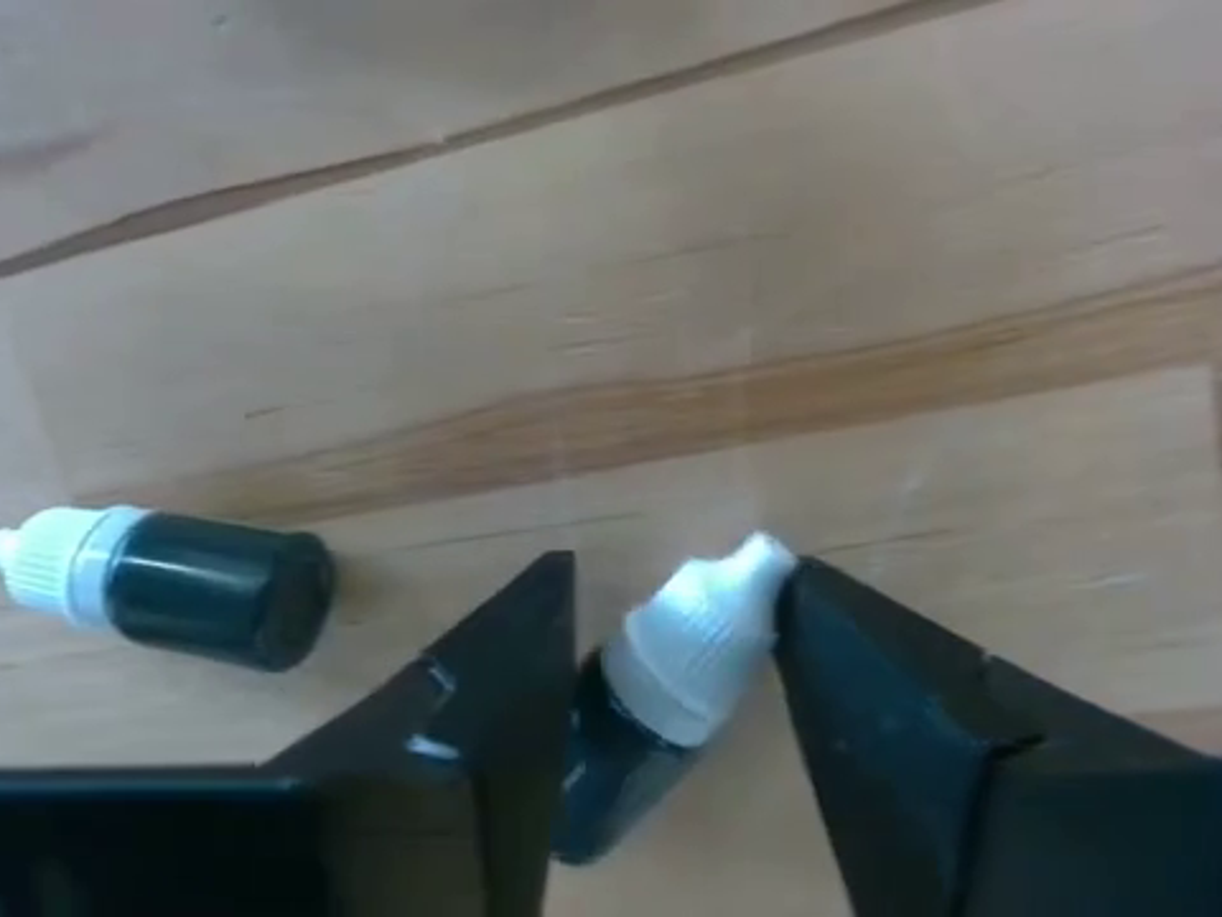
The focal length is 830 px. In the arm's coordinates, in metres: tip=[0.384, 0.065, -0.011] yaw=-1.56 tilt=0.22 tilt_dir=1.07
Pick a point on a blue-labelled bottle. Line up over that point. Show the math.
Blue-labelled bottle: at (663, 678)
Going straight down, the gripper lands at: (699, 597)
Error right in the image ≈ -0.003 m
Error up in the image ≈ -0.004 m
Image right, in the arm's axes = (cos(yaw), sin(yaw)) = (cos(-1.56), sin(-1.56)) = (0.011, -1.000)
Image up, in the arm's axes = (-sin(yaw), cos(yaw)) = (1.000, 0.011)
Move = error right * image right + error up * image up = -0.003 * (0.011, -1.000) + (-0.004) * (1.000, 0.011) = (-0.004, 0.003) m
Target = tip + move = (0.384, 0.065) + (-0.004, 0.003) = (0.380, 0.068) m
Distance to move = sqrt((-0.004)^2 + 0.003^2) = 0.005 m
Lined up to begin with (within 0.02 m)? 0.005 < 0.02, so yes
